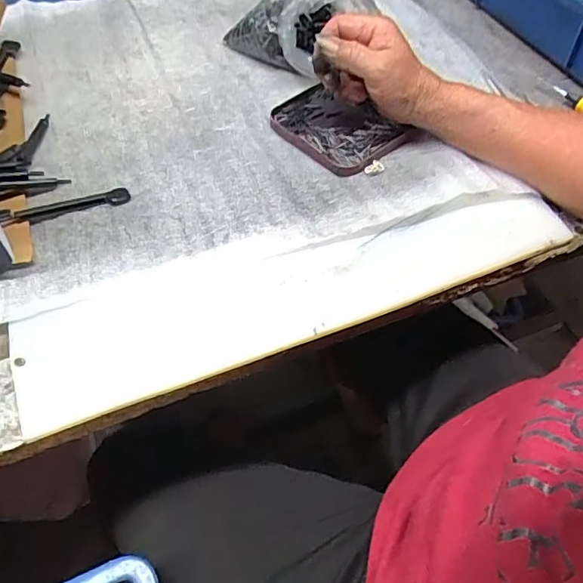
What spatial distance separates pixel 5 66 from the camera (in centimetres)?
50.5

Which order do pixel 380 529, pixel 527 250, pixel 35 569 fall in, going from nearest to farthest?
pixel 380 529, pixel 527 250, pixel 35 569

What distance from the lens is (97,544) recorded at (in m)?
0.825

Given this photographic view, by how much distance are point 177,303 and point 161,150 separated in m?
0.160

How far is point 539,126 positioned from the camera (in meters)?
0.412

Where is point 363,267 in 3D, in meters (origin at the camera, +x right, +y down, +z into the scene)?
(0.052, -0.017, 0.394)

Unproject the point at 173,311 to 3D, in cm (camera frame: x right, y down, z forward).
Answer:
(-7.9, 1.3, 36.3)

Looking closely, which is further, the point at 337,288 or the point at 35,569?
the point at 35,569

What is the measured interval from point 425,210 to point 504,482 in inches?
8.95

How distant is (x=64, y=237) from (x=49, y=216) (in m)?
0.025

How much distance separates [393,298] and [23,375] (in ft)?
0.808

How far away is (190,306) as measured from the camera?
0.364 metres

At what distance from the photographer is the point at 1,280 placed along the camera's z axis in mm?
375

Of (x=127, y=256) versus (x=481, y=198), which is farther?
(x=481, y=198)

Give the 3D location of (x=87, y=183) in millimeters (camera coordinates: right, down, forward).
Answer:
(-164, -86, 436)

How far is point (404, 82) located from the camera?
1.377 ft

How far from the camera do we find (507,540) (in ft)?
0.712

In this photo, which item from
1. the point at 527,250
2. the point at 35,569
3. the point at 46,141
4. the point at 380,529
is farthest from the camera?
the point at 35,569

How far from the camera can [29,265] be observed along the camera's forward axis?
0.380 meters

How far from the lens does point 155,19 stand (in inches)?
22.50

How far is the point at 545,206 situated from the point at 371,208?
14.0 cm

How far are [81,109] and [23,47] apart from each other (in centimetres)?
11.5
